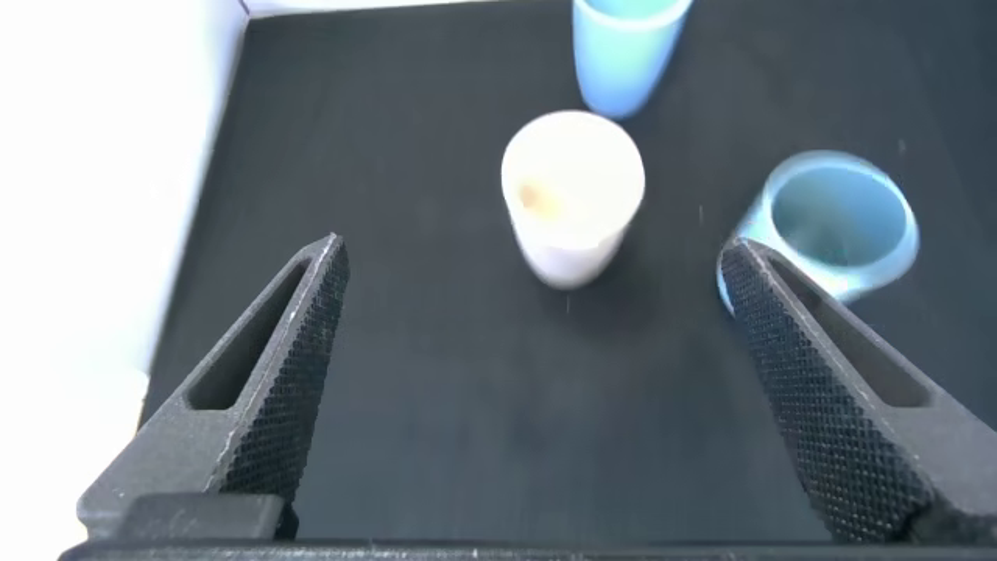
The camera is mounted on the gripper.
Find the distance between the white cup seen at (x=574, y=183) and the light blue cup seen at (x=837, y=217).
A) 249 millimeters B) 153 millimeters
B
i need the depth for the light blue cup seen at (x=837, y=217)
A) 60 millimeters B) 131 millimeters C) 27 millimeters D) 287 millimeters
D
